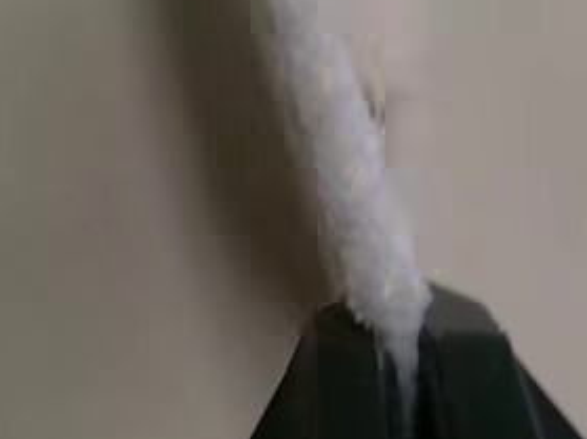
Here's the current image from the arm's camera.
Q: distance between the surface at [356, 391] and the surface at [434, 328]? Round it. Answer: 1 cm
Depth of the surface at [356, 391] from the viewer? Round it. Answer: 7 cm
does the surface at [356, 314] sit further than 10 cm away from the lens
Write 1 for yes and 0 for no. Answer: 0
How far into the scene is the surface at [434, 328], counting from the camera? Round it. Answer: 8 cm
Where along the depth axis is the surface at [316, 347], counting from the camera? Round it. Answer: 7 cm
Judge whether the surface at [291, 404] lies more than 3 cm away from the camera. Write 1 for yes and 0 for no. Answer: 1
